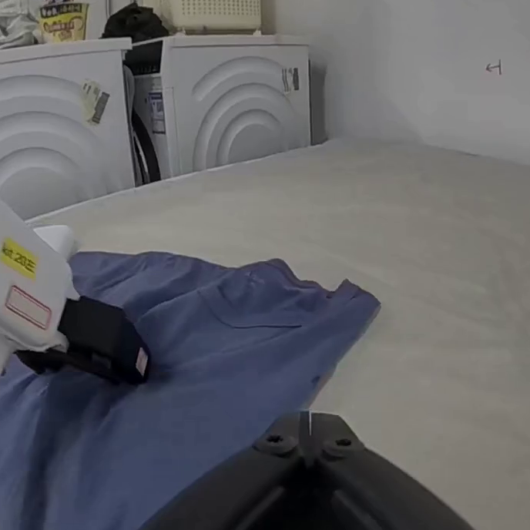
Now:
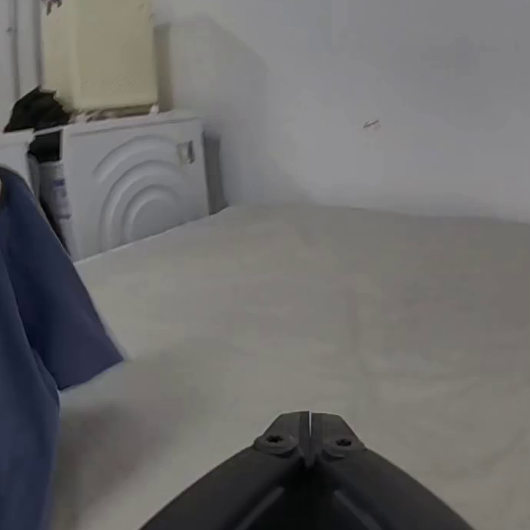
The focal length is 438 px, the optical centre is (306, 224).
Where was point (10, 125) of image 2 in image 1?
[105, 34]
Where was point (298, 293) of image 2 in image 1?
[431, 228]
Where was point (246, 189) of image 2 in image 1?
[352, 122]
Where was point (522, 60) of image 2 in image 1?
out of view
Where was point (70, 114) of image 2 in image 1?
[169, 30]
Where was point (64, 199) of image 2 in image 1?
[160, 113]
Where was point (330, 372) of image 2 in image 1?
[488, 317]
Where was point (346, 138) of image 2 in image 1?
[464, 78]
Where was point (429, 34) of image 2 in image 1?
out of view
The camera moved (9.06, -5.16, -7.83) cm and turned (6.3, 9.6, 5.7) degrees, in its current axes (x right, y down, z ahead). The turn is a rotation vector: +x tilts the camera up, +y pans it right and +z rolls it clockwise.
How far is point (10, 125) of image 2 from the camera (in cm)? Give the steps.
Match in image 1: (105, 34)
Lens distortion: too large to triangulate
Estimated depth ≈ 121.1 cm
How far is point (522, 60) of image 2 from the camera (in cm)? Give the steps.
Match in image 1: out of view, so can't triangulate
Estimated depth ≈ 100.5 cm
